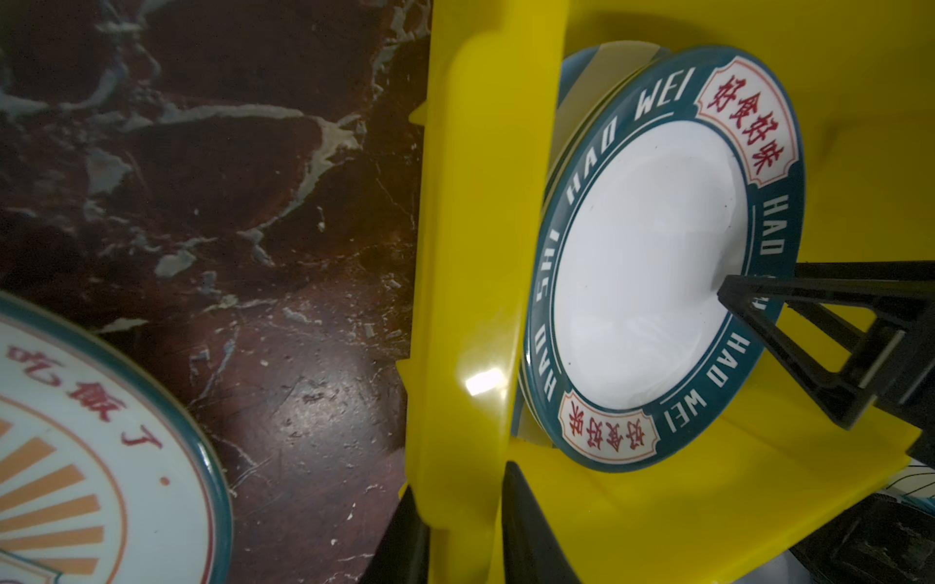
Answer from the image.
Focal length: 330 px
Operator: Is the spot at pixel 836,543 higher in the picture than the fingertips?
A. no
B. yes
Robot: A
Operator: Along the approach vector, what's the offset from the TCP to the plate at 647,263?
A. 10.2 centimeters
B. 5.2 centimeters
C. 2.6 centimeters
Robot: A
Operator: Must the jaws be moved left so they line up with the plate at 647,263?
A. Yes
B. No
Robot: B
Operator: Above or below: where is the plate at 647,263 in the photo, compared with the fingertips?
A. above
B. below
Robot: A
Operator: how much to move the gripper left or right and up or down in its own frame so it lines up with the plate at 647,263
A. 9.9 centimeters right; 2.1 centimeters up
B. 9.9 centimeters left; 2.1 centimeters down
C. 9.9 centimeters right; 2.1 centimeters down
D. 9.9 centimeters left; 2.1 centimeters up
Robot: A
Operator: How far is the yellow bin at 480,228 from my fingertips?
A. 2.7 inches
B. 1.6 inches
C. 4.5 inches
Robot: A
